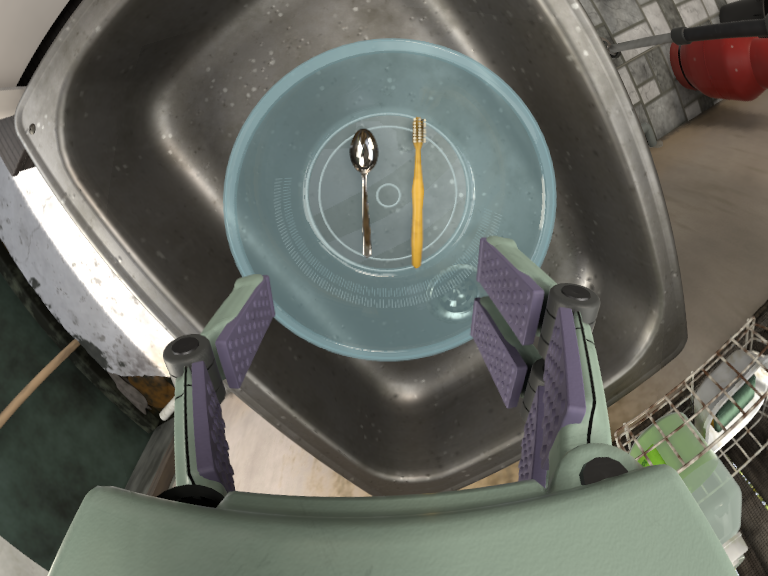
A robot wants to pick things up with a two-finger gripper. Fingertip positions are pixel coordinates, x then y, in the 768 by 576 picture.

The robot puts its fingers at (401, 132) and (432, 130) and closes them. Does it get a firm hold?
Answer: No

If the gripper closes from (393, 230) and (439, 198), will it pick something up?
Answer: Yes

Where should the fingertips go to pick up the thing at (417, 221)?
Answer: [[401, 194], [432, 194]]

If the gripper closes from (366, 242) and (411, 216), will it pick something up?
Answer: No

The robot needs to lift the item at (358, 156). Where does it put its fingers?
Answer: [[352, 196], [378, 196]]

